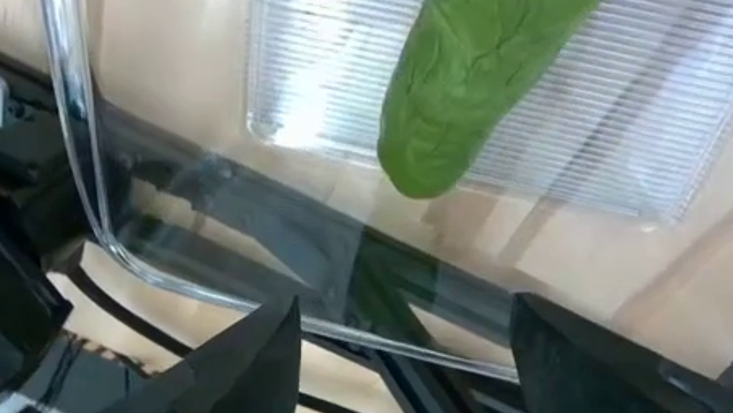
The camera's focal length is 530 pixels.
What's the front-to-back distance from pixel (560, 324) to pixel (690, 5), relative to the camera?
13cm
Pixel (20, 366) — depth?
16cm
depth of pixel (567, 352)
8cm
